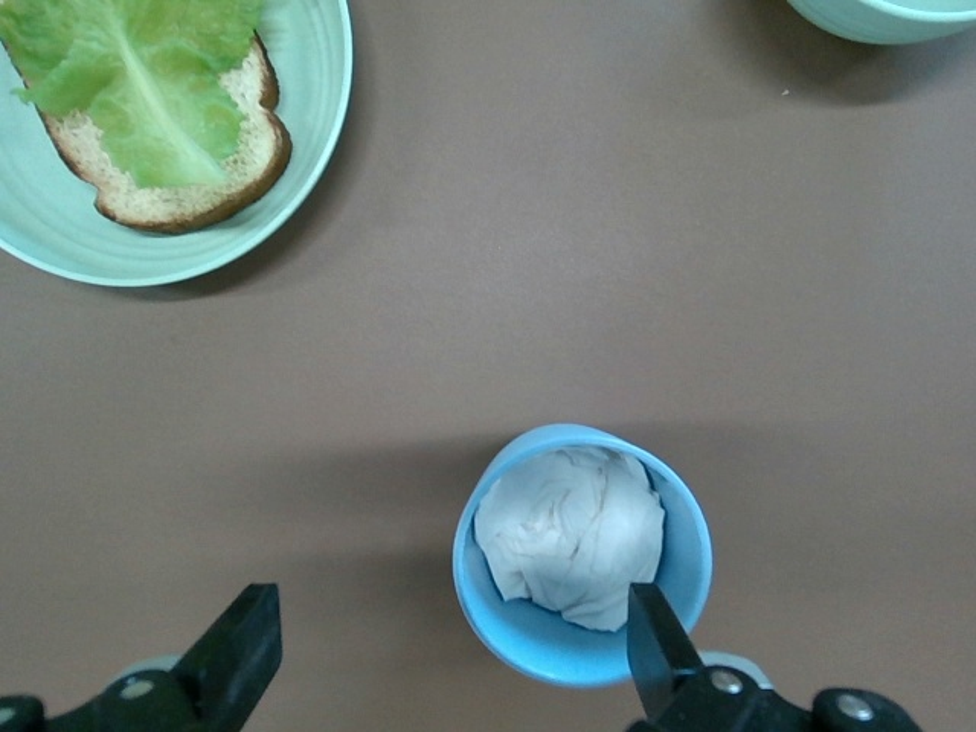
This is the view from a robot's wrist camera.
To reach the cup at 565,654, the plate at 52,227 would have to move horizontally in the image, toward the right.
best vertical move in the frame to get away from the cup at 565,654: up
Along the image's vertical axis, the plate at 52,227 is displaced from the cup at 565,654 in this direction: up.
